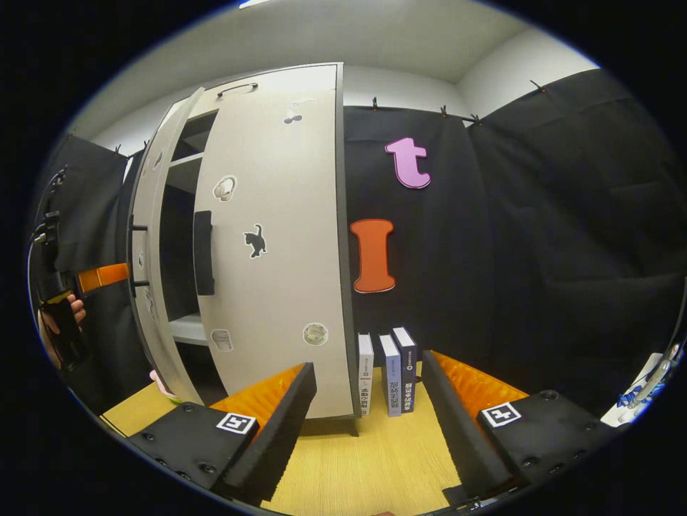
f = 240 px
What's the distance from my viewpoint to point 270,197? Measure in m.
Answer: 0.359 m
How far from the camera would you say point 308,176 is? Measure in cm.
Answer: 37.0 cm
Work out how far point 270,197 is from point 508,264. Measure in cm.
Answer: 96.3 cm
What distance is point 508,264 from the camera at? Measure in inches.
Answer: 31.8 in
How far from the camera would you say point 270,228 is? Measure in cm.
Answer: 35.8 cm
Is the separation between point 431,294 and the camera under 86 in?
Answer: yes
